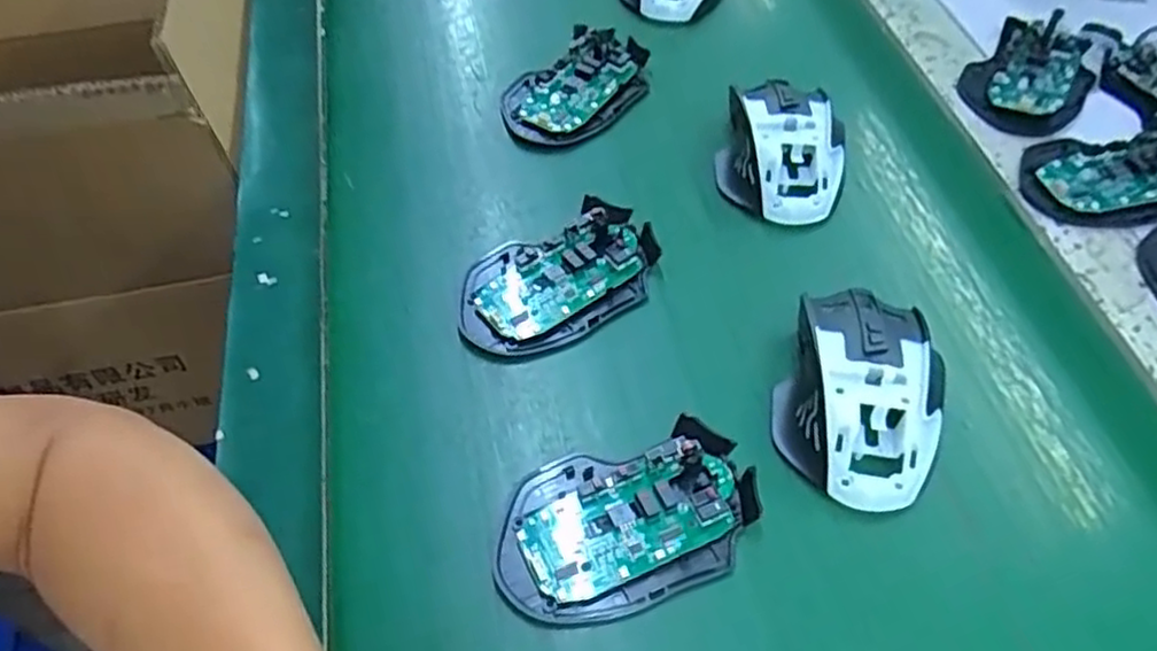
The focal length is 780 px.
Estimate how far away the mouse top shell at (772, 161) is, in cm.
46.8
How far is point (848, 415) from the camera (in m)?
0.350
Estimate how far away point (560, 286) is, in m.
0.412
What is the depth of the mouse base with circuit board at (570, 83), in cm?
51.6
